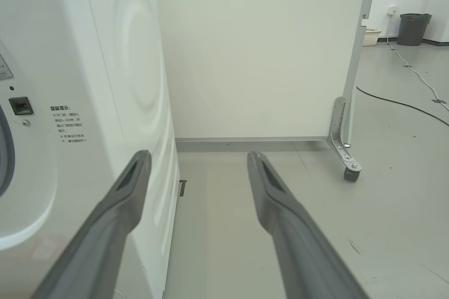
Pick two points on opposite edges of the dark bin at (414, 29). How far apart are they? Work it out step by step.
Real size ≈ 23.6 cm
Endpoints: (399, 27), (425, 31)
Size in the image = √((425 - 399)² + (31 - 27)²) = 26 px
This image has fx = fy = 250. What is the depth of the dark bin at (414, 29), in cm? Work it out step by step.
Distance = focal length · real size / size in the image = 250 · 23.6 / 26 = 226.9 cm
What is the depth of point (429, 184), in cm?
73.4
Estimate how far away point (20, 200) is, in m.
0.35
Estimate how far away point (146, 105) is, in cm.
45.2
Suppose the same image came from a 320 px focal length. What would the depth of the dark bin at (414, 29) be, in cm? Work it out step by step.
Distance = focal length · real size / size in the image = 320 · 23.6 / 26 = 290.5 cm
